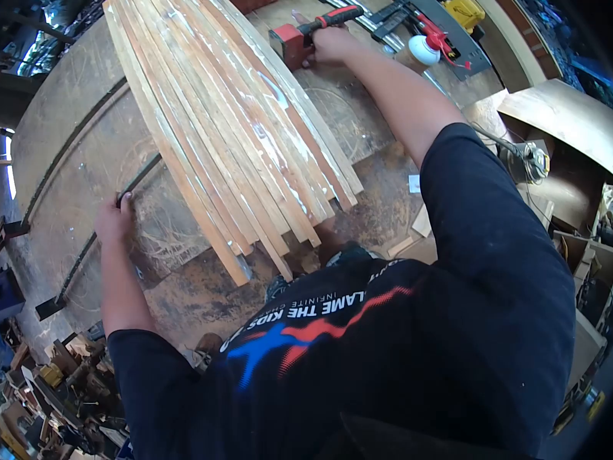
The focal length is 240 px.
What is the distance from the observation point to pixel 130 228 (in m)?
0.47

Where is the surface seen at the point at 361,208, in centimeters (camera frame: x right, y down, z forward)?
(32.6, -12.8, 137.2)

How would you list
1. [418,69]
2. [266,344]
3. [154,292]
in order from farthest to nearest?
[154,292]
[418,69]
[266,344]

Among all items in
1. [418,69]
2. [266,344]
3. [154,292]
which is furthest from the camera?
[154,292]

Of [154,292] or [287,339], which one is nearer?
[287,339]

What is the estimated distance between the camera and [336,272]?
1.277 ft

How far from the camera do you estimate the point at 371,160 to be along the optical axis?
1.30 meters

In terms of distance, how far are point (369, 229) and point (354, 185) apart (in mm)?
1052

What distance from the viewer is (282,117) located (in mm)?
378

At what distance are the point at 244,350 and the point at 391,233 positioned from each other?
52.44 inches

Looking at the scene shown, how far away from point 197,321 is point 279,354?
4.857ft

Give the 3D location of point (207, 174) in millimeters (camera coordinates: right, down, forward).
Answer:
(-172, -100, 381)

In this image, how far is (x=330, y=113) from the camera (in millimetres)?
466

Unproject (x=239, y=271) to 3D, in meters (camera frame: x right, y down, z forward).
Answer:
(-0.121, 0.075, 0.410)

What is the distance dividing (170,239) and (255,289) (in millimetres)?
962

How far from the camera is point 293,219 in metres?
0.41

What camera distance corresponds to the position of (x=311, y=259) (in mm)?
1392

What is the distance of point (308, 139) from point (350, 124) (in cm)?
14.9

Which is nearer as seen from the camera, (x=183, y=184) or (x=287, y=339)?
(x=287, y=339)

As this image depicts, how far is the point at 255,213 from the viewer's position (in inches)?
15.76

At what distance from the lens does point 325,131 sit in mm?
387

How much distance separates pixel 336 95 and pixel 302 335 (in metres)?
0.47
